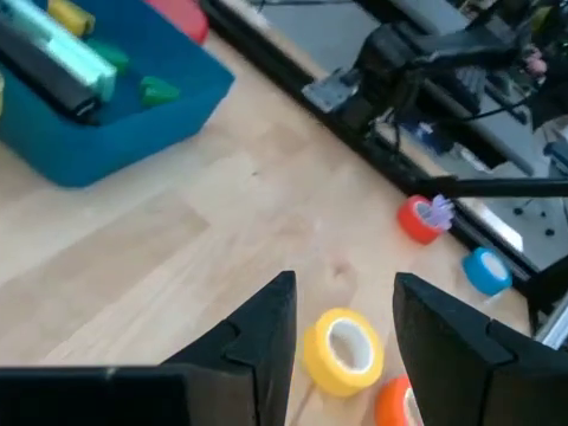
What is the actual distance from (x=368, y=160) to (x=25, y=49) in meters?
0.40

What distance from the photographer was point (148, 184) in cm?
32.5

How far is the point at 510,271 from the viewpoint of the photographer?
1.714ft

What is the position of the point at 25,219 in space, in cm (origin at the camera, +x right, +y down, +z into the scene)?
(-16.6, 0.4, 25.5)

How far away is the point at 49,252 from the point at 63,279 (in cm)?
2.1

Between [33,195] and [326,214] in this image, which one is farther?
[326,214]

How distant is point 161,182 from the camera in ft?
1.09

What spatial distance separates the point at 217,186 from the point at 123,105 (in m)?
0.12

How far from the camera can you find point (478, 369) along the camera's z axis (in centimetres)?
5.9

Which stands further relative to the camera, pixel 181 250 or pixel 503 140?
pixel 503 140

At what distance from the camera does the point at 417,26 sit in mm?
713

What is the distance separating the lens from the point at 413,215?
0.47 meters

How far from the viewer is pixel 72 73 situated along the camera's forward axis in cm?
29.7

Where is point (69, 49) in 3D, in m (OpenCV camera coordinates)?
(-0.180, -0.137, 0.332)

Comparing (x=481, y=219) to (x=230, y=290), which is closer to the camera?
(x=230, y=290)

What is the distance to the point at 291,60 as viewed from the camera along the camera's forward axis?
1.939ft

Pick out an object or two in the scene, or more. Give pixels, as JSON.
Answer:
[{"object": "yellow roll", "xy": [342, 353]}]

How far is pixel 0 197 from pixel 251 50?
40.3 centimetres
